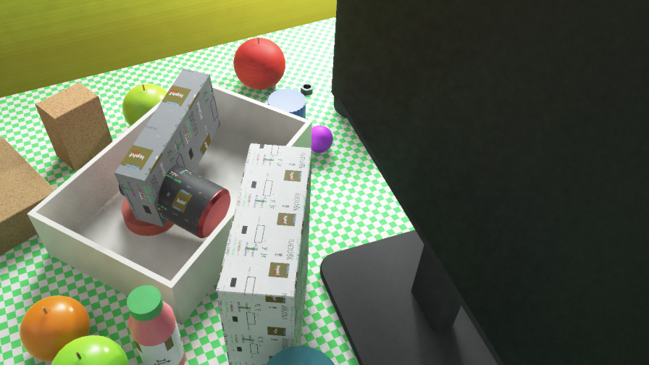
Q1. Estimate depth: the ball at [321, 138]. (Unit: cm)
A1. 79.5 cm from the camera.

Q2. what is distance of the spot at pixel [243, 83] to the camera
(Unit: cm)
A2. 89.9 cm from the camera.

Q3. Along the viewing direction, how far away is the spot at pixel [311, 127]? (Unit: cm)
A3. Its depth is about 76.1 cm.

